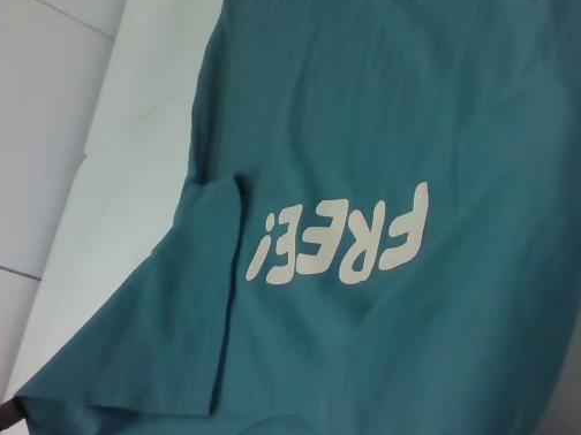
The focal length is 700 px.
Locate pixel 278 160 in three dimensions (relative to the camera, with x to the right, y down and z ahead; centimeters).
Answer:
(-0.9, -4.2, 51.0)

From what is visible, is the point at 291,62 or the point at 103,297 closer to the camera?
the point at 291,62

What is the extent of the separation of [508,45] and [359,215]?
0.124 meters

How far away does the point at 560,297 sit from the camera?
269 millimetres

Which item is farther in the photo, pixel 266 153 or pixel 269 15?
pixel 269 15

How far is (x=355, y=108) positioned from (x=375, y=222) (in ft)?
0.312

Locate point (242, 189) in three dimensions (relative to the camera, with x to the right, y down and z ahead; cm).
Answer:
(-3.7, -2.2, 54.1)

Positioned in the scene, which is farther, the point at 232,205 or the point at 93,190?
the point at 93,190

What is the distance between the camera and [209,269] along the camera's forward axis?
0.514 m

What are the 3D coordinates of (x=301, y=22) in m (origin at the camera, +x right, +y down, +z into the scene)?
(0.009, -0.159, 0.566)

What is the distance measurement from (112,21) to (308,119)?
27.75 inches

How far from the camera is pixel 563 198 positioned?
0.278m

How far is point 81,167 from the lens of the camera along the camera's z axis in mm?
981

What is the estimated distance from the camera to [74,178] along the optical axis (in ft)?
3.246

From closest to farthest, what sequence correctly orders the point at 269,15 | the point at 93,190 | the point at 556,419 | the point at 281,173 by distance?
the point at 556,419, the point at 281,173, the point at 269,15, the point at 93,190

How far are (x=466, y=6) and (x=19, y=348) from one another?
0.765 meters

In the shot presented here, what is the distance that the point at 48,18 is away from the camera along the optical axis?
3.384ft

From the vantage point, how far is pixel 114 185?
83.2cm

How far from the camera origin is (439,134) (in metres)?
0.376

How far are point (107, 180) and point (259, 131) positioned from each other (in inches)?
14.45

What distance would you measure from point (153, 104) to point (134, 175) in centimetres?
9.3

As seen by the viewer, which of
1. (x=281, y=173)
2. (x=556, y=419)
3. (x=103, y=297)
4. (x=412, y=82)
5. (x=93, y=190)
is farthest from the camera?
(x=93, y=190)

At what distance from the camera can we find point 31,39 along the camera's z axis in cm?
101.1
